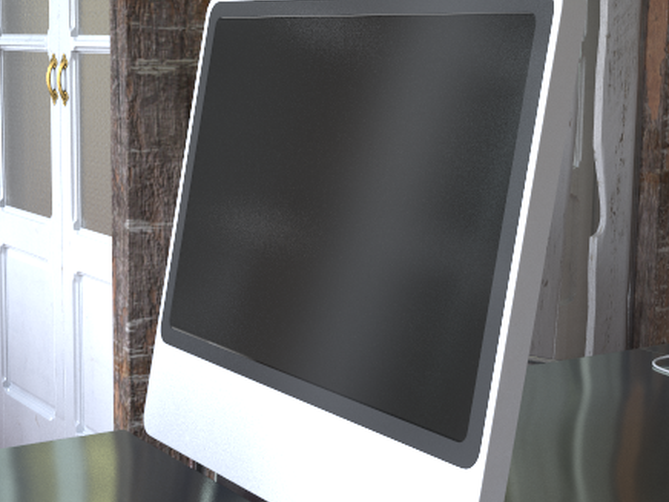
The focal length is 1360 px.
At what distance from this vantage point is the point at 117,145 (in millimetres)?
2318

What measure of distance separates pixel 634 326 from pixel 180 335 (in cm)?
203

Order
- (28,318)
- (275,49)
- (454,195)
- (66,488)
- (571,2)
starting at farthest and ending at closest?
(28,318) > (66,488) > (275,49) > (454,195) > (571,2)

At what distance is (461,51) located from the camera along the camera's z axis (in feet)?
3.14

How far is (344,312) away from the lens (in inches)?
41.0

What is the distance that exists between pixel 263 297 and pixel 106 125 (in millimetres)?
1989

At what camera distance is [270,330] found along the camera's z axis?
3.69 feet

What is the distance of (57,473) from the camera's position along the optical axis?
4.58 ft

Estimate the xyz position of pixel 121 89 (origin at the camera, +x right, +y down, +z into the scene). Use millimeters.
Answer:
(-358, -272, 2286)

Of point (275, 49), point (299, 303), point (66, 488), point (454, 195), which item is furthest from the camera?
point (66, 488)

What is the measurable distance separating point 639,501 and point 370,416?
0.45m

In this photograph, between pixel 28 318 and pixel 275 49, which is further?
pixel 28 318

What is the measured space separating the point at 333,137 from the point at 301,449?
0.25m

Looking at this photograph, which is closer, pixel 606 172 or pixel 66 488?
pixel 66 488

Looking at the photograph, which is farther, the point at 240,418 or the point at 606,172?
the point at 606,172

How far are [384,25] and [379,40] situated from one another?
0.01m

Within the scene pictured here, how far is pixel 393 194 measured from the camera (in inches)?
39.6

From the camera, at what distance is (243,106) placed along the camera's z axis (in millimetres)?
1200

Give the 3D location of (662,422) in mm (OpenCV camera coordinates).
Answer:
(389, 204, 1615)

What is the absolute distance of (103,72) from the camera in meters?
3.04

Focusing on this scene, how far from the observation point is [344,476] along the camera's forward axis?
1.02 metres

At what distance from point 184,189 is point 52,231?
2.12 metres

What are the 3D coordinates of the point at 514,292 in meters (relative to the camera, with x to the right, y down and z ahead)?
(0.12, 0.03, 0.89)
